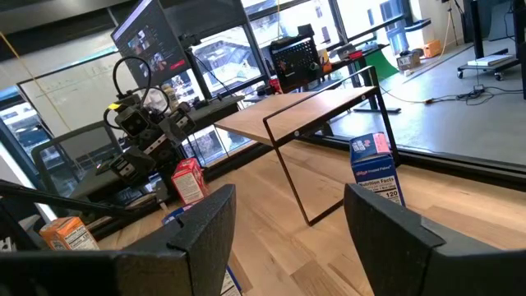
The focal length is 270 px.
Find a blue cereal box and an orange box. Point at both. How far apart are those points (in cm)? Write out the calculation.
Blue cereal box: at (373, 167), depth ≈ 27.1 cm
Orange box: at (66, 235), depth ≈ 46.2 cm
Offset in the image plane ≈ 47.9 cm
Depth offset = 46.2 − 27.1 = 19.1 cm
Total distance = √(offset in the image plane² + depth offset²) = √(47.9² + 19.1²) = 51.6 cm
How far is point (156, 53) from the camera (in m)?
1.199
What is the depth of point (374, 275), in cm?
8.2
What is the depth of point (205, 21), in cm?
335.3
